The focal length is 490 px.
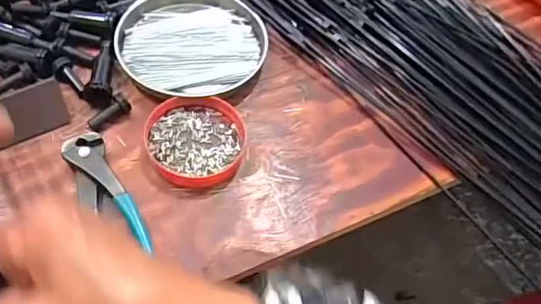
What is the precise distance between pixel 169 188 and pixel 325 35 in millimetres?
212

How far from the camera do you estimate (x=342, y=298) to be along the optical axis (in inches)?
8.94

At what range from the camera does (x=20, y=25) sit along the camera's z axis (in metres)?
0.433

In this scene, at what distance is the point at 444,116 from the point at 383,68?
6.7cm

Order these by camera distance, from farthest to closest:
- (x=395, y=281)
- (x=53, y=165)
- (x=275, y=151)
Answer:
1. (x=395, y=281)
2. (x=275, y=151)
3. (x=53, y=165)

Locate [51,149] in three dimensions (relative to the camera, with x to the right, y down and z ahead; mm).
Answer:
(-178, -2, 379)

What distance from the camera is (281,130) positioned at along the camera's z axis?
1.405ft

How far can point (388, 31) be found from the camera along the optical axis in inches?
19.05

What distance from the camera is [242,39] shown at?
471mm

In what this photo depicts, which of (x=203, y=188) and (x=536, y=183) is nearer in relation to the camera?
(x=203, y=188)

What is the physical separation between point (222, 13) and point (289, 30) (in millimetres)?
67

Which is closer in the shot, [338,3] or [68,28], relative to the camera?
[68,28]

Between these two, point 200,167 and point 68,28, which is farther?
point 68,28

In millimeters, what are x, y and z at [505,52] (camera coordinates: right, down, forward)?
(200, -85, 483)

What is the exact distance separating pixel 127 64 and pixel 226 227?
17.6cm

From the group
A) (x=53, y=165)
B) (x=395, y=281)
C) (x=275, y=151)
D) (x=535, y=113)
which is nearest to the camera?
(x=53, y=165)

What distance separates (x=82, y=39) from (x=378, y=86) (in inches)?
10.63

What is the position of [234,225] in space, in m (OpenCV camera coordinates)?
(-0.028, 0.055, 0.367)

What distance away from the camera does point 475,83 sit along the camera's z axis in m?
0.470

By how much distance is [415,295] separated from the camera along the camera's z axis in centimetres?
116.4

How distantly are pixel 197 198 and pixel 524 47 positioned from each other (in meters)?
0.322

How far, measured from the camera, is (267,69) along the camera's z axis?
45.9 centimetres

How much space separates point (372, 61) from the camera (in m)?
0.473
